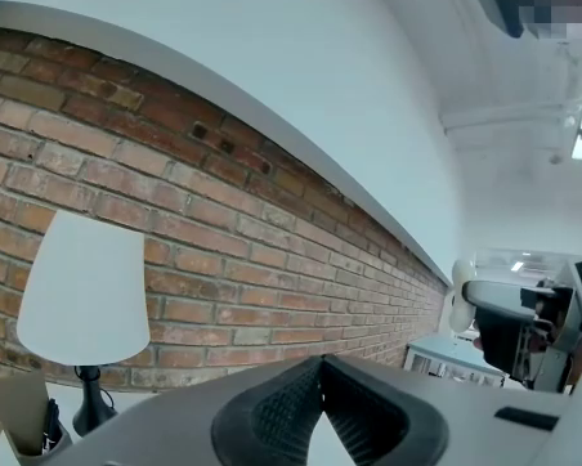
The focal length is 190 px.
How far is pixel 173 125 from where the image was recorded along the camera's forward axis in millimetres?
396

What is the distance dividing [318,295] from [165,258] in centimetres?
47.8

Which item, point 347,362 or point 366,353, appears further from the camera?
point 366,353

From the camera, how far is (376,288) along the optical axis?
0.891 metres

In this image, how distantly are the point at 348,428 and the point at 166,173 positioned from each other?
49.6 cm

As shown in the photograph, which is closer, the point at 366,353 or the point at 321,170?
the point at 321,170

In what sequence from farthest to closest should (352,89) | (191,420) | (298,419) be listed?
(352,89) → (298,419) → (191,420)

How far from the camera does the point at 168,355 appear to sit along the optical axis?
363 millimetres

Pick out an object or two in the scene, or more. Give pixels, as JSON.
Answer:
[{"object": "lamp", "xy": [81, 290]}]

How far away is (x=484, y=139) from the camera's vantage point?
1560 millimetres

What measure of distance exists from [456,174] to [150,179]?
2737mm

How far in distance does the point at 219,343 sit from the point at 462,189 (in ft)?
10.902

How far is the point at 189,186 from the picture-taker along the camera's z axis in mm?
423

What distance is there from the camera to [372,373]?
0.228 feet

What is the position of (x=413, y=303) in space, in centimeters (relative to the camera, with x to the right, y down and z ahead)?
(97.8, 54.2, 128.6)

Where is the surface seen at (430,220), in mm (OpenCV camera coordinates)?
(881, -108, 1059)

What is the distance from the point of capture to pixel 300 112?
0.433 meters

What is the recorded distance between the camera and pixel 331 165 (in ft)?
1.718
